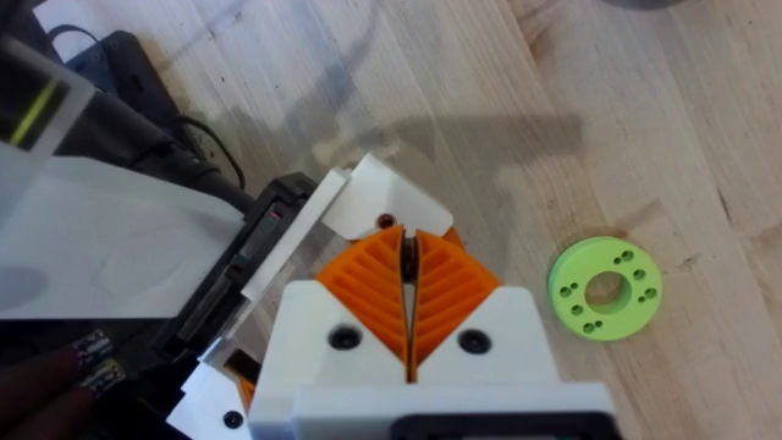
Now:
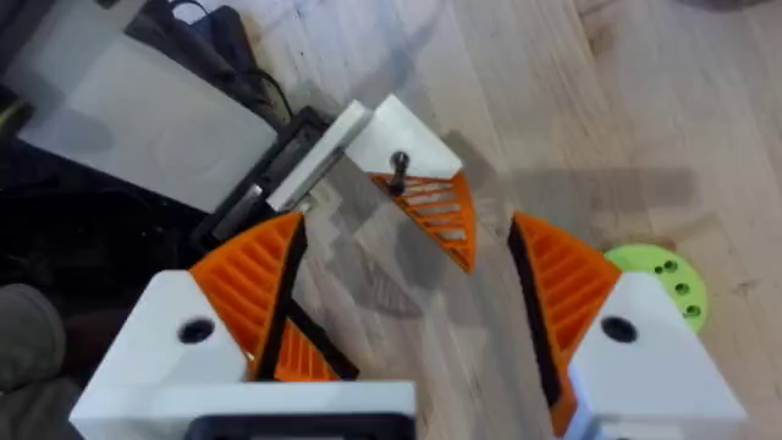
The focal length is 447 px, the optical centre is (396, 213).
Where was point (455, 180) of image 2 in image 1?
[443, 233]
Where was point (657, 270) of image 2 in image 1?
[616, 261]
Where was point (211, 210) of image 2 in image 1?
[174, 314]
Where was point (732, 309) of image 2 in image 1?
[680, 285]
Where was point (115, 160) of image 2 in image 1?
[57, 302]
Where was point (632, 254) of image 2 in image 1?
[591, 250]
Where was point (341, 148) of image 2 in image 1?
[319, 220]
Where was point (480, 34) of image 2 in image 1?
[419, 45]
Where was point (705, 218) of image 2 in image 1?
[651, 206]
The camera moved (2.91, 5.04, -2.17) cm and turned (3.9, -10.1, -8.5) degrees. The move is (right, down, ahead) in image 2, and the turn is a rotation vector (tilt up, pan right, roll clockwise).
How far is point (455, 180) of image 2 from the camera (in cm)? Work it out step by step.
Match in image 1: (443, 233)
Lens distortion: small
Corrected for the turn = (443, 233) rotated by (-3.9, 10.1, 8.5) degrees = (519, 278)
Disparity in y = 278 - 180 = 98 px
Pixels from centre = 278 - 213 = 65 px
Depth = (focal length * move down - pixels from centre * move ahead) / disparity = (447 * 5.04 - 65 * (-2.17)) / 98 = (2252.88 - (-141.05)) / 98 = 2393.93 / 98 = 24.4 cm
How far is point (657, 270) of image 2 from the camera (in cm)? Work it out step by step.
Match in image 1: (616, 261)
Lens distortion: small
Corrected for the turn = (616, 261) rotated by (-3.9, 10.1, 8.5) degrees = (714, 342)
Disparity in y = 342 - 270 = 72 px
Pixels from centre = 342 - 213 = 129 px
Depth = (focal length * move down - pixels from centre * move ahead) / disparity = (447 * 5.04 - 129 * (-2.17)) / 72 = (2252.88 - (-279.93)) / 72 = 2532.81 / 72 = 35.2 cm
